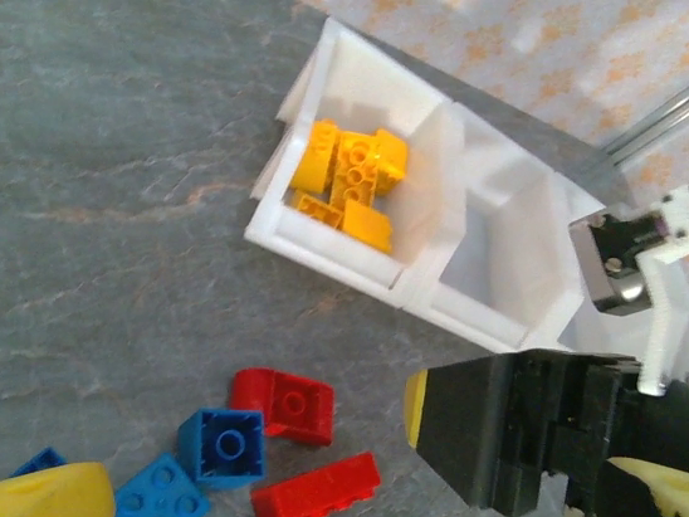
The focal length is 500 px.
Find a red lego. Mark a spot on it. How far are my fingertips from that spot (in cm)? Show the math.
Where the fingertips would meet: at (349, 486), depth ≈ 9.4 cm
Red lego: at (322, 491), depth ≈ 25.4 cm
Forward = object depth − fingertip depth = 25.4 − 9.4 = 16.0 cm
Right of the fingertips ≈ -1.2 cm
Down from the fingertips ≈ 6.2 cm
Total distance = √(forward² + right² + down²) = √(16.0² + (-1.2)² + 6.2²) = 17.2 cm
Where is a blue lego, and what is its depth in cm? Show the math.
Position in the image: (219, 443)
Edges: (177, 449), (263, 449)
Size in pixels = 263 − 177 = 86 px
Real size ≈ 4.2 cm
Distance = focal length × real size ÷ size in pixels = 500 × 4.2 ÷ 86 = 24.4 cm
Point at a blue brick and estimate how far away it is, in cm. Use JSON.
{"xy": [161, 503], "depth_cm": 20.5}
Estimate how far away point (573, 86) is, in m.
0.691
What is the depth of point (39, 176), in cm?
27.8
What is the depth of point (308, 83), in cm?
31.6
